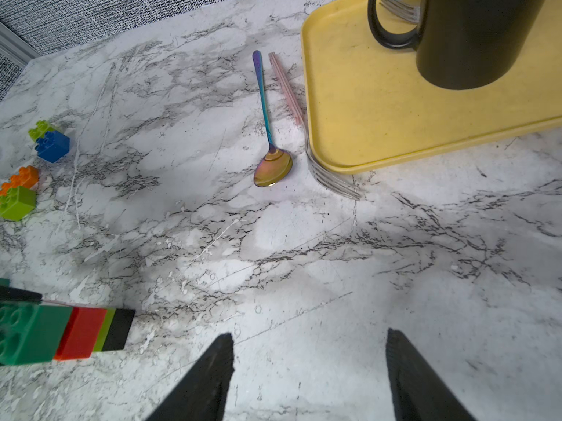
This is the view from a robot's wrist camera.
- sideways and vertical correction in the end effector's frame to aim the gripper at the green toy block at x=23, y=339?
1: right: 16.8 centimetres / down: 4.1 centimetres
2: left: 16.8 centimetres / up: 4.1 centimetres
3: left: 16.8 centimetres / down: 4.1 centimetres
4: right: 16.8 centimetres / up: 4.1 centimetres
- 3: left: 16.8 centimetres / down: 4.1 centimetres
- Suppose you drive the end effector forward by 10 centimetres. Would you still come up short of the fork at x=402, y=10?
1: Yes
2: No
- 1: Yes
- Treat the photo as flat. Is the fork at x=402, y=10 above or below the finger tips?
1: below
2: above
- 2: above
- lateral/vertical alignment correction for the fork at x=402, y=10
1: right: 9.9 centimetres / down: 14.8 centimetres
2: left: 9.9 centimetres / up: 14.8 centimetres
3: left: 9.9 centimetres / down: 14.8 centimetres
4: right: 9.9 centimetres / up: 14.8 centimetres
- 4: right: 9.9 centimetres / up: 14.8 centimetres
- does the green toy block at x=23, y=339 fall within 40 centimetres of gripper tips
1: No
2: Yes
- 2: Yes
